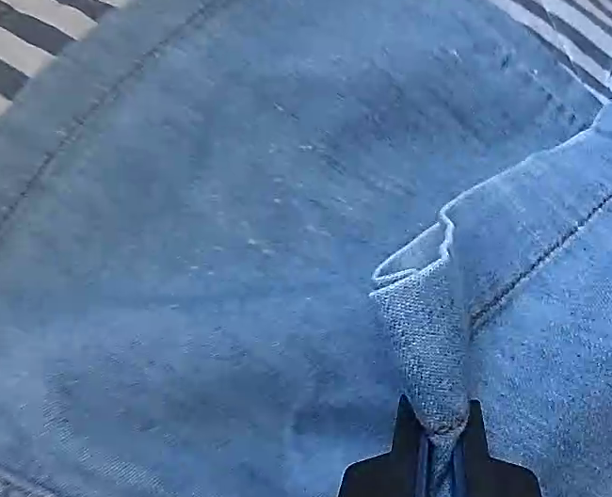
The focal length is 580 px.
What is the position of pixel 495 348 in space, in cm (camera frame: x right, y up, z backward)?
(4.7, -2.6, -13.9)

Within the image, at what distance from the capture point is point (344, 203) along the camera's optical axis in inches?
7.26

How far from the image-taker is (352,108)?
7.76 inches

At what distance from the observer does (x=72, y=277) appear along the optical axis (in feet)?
0.54

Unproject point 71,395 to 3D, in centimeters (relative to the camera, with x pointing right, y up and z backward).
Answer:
(-6.6, -3.9, -14.7)

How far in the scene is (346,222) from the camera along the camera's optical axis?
0.18 metres

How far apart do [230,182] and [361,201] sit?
0.04 metres

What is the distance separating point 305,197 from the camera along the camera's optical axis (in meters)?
0.18

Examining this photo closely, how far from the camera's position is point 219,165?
185 mm

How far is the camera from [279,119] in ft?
0.63

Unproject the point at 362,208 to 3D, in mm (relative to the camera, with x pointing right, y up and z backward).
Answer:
(18, 13, -184)

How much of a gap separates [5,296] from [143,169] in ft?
0.20

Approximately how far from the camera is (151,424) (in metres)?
0.15

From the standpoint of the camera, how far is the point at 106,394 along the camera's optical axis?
14.7 cm
